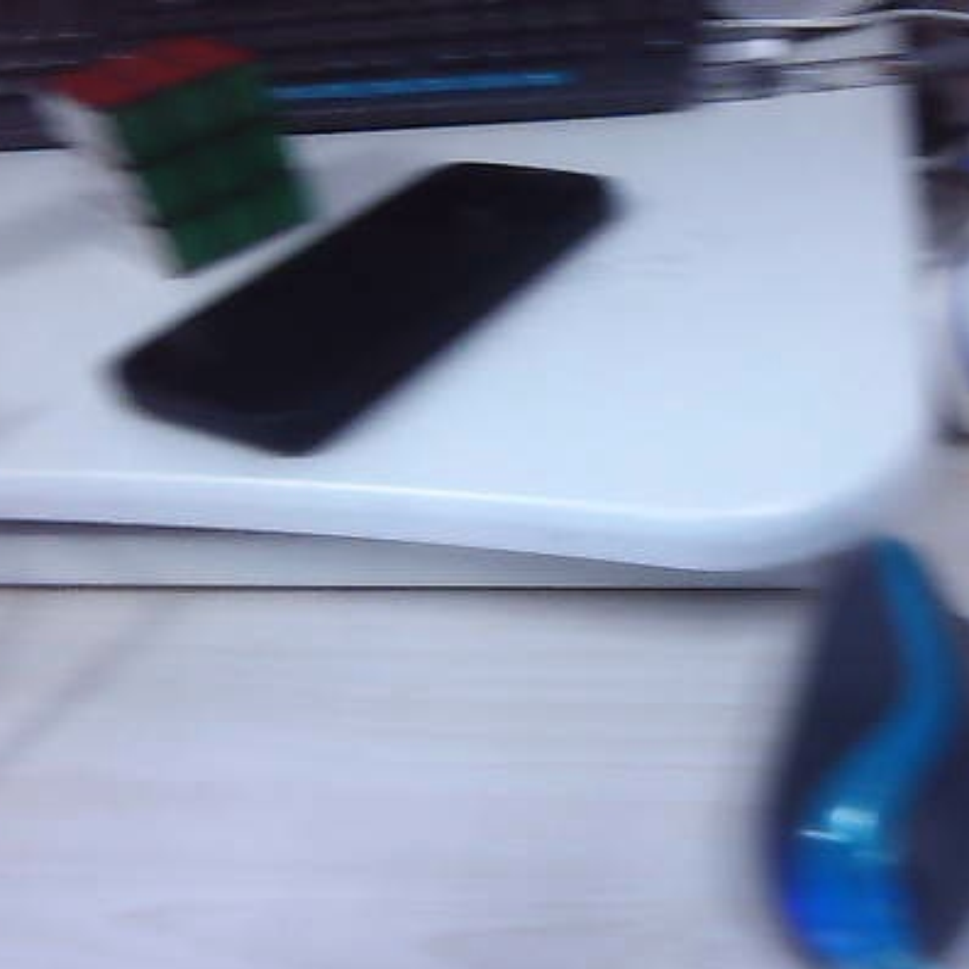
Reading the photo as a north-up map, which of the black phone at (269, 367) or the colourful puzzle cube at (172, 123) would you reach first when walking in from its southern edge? The black phone
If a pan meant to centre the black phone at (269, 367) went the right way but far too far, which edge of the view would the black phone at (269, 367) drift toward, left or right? Right
